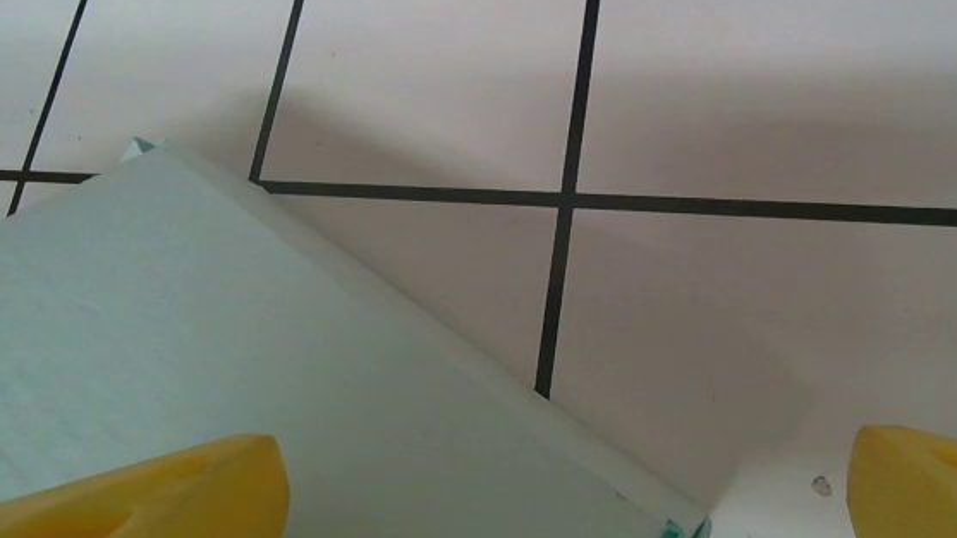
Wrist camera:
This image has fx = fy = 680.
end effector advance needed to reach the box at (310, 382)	3.0 cm
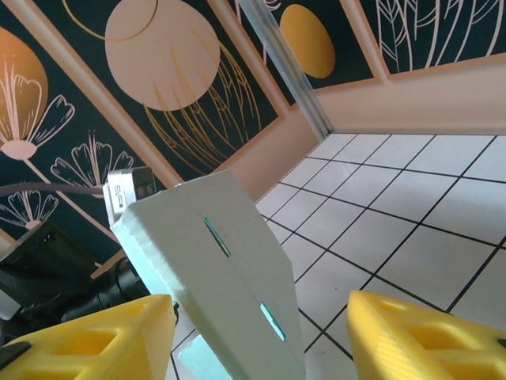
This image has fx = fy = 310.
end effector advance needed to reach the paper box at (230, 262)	6.4 cm
